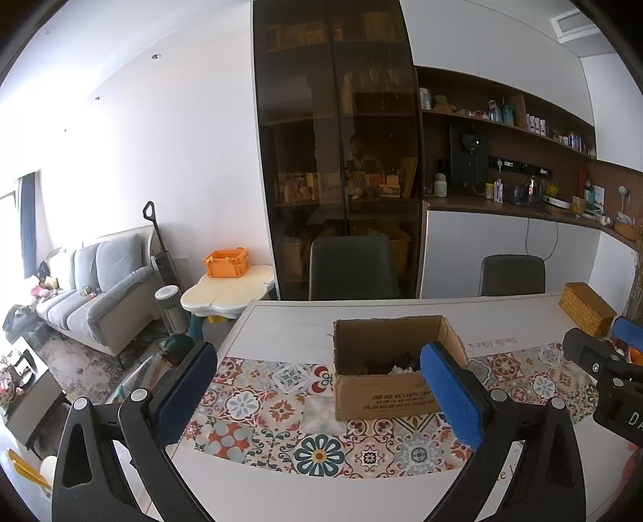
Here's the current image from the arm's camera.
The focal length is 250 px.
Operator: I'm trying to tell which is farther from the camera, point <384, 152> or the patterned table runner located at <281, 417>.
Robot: Point <384, 152>.
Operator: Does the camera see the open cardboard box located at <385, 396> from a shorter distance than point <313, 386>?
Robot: Yes.
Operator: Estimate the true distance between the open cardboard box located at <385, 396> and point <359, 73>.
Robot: 136.0 cm.
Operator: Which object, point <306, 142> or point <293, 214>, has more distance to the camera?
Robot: Point <293, 214>.
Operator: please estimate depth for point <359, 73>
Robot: 94.4 cm.
